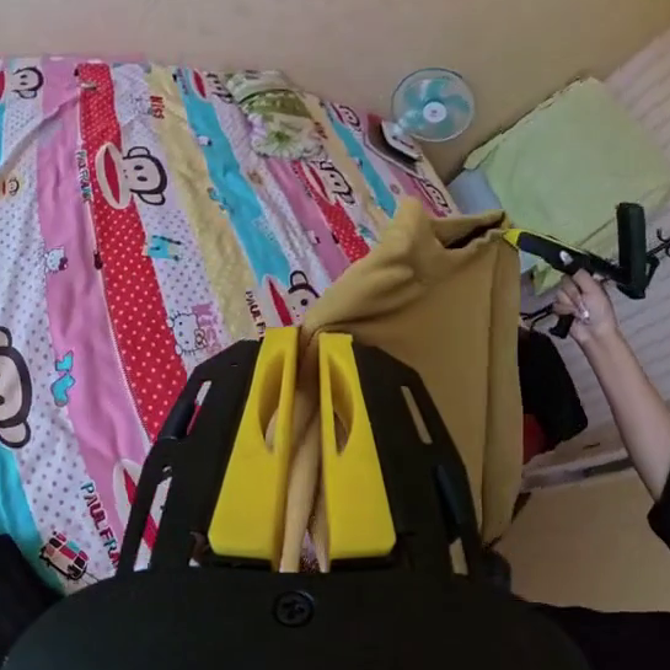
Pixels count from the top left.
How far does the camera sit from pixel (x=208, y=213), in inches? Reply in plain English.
Pixel (x=208, y=213) has a depth from the camera of 31.6 inches.
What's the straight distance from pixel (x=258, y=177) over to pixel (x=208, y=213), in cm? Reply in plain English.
The distance separating pixel (x=258, y=177) and pixel (x=208, y=213) is roughly 25.7 centimeters.
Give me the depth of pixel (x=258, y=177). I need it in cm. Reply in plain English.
Looking through the camera, pixel (x=258, y=177) is about 97.3 centimeters away.
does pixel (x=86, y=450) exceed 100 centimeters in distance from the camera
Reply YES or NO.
NO
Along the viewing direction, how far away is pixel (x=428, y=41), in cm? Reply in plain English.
Measured from the camera, pixel (x=428, y=41) is 123.5 centimeters away.
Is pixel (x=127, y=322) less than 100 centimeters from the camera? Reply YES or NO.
YES
